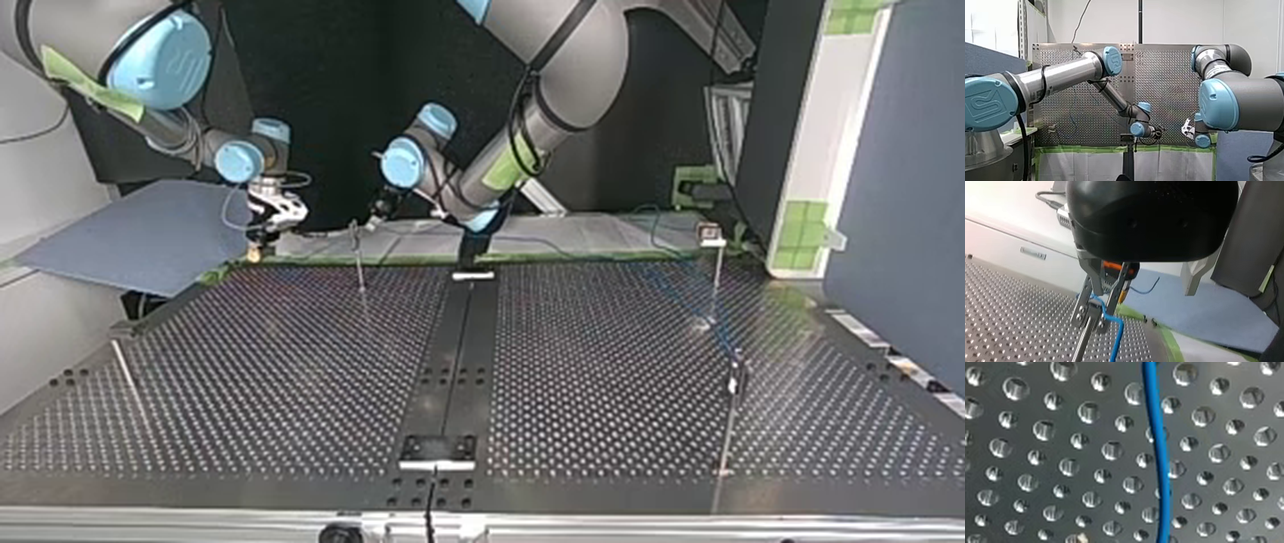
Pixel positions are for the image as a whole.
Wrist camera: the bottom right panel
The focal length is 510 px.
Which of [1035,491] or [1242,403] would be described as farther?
[1035,491]

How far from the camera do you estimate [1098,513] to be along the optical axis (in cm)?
23.5

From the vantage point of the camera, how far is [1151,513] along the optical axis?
237mm

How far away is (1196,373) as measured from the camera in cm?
19.5

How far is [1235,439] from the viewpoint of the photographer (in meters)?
0.211

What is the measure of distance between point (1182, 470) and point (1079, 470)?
44 mm

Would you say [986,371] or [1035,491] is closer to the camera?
[986,371]

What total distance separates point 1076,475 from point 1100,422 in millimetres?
29

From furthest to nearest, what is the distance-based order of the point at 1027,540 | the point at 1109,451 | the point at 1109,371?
the point at 1027,540, the point at 1109,451, the point at 1109,371

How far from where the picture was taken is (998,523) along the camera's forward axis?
9.40 inches

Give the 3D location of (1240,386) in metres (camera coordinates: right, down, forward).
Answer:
(0.044, -0.025, 0.197)

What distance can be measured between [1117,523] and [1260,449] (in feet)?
0.246

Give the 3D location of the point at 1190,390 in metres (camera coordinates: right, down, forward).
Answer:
(0.026, -0.024, 0.198)

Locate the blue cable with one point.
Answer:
[1158, 443]

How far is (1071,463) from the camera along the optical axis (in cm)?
22.1

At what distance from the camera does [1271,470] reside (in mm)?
224

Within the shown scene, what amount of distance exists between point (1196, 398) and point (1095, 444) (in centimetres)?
4.5

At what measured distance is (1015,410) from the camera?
20.4cm
